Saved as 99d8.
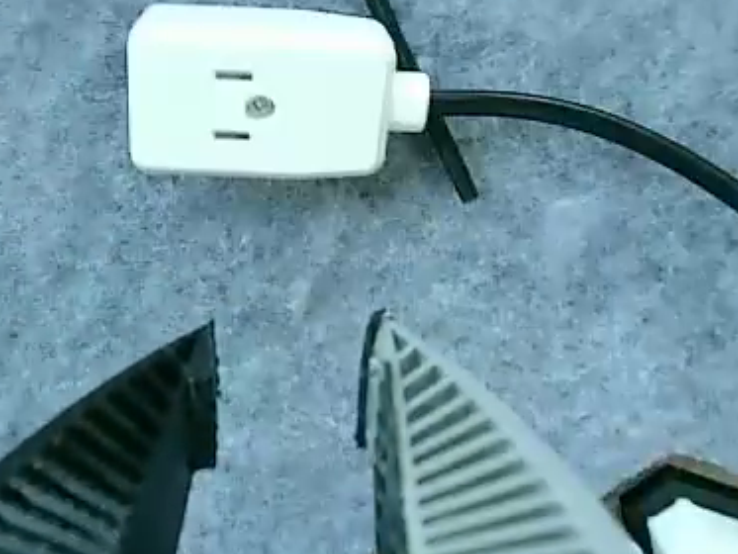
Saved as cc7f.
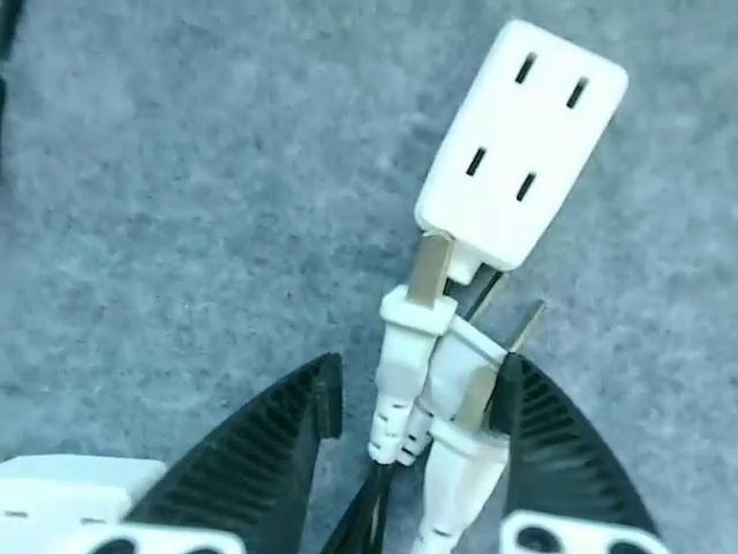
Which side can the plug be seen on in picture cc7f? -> Right.
